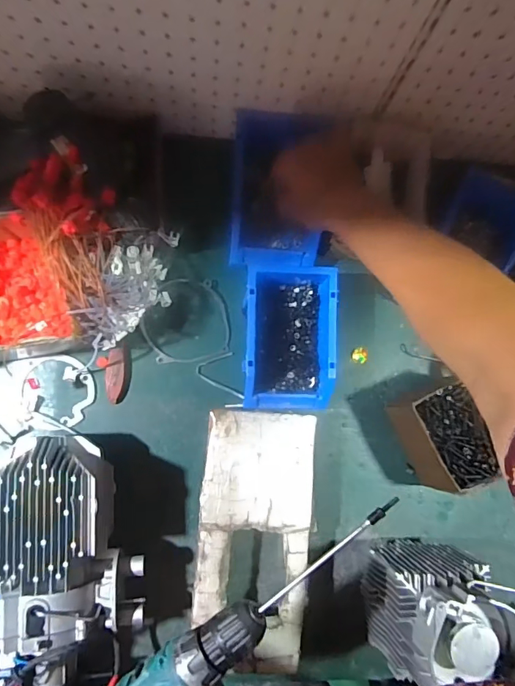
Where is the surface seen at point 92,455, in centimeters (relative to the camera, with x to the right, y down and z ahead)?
(-19.6, 13.6, 52.9)

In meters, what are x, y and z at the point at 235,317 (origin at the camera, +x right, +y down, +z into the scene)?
(-0.031, -0.032, 0.643)

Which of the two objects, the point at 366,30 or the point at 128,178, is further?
the point at 128,178

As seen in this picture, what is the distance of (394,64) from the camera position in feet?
1.693

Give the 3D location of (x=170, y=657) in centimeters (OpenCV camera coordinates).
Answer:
(-7.3, 26.2, 35.5)

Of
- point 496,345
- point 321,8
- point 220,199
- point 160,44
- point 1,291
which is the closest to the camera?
point 496,345

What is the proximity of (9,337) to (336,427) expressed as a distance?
0.439 metres

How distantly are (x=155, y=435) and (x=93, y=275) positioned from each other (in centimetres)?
23.3

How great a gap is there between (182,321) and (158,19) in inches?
12.99

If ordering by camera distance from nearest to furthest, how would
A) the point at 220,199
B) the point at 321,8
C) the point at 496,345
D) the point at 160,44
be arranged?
the point at 496,345 < the point at 321,8 < the point at 160,44 < the point at 220,199

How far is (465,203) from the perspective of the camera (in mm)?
693

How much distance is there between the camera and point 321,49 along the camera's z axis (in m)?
0.504

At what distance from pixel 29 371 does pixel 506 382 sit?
556 millimetres

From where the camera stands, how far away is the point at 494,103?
22.77 inches

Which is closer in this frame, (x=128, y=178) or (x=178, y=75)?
(x=178, y=75)

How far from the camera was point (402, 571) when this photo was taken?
496 millimetres

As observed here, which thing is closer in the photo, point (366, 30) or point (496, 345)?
point (496, 345)

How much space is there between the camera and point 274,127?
0.598 metres

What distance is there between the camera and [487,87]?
1.806 feet

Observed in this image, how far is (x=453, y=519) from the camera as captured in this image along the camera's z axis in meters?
0.637

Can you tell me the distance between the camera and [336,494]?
0.632m

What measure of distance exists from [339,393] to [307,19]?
0.428m

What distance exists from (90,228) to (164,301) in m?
0.139
